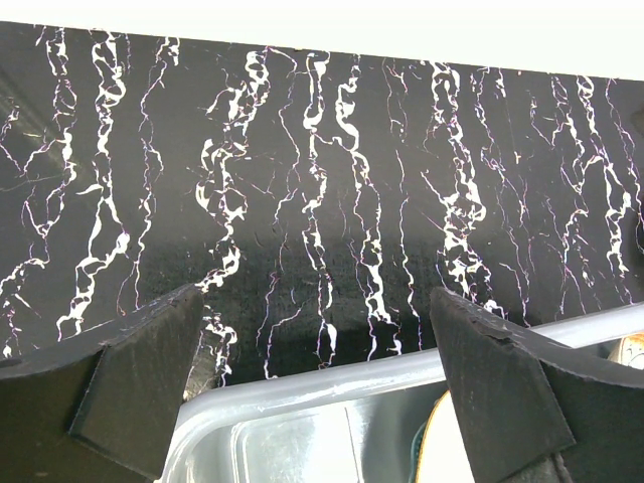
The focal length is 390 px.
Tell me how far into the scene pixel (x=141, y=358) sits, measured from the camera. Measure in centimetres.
Close to 9.6 centimetres.
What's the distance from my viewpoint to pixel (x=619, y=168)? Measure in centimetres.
Around 51.6 centimetres.
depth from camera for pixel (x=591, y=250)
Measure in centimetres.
Somewhere near 47.6 centimetres.
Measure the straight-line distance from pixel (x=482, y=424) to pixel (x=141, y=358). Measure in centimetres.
Just about 9.0 centimetres.
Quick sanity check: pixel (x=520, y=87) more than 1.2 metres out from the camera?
no
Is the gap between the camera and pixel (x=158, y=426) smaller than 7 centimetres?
no
